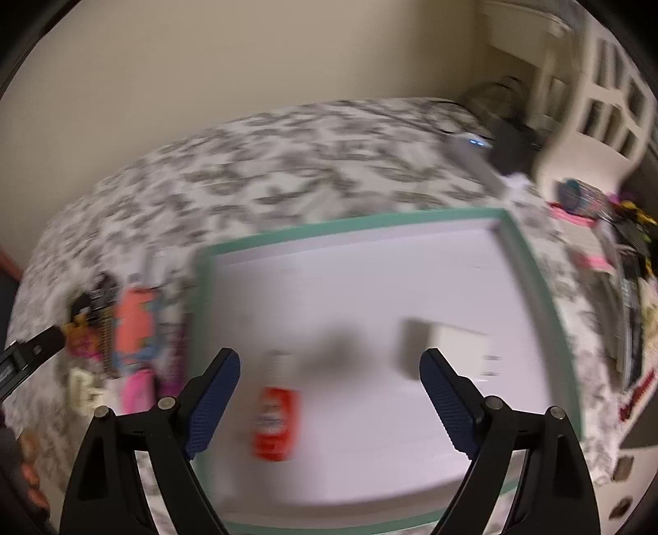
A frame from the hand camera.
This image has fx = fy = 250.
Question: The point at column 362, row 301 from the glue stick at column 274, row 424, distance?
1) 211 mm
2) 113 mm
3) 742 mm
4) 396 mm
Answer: 2

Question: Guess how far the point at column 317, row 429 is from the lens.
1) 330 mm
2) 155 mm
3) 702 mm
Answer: 2

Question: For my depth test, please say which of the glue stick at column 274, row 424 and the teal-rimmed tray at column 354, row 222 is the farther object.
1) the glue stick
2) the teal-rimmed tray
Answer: 2

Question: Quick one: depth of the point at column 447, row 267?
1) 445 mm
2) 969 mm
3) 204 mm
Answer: 3

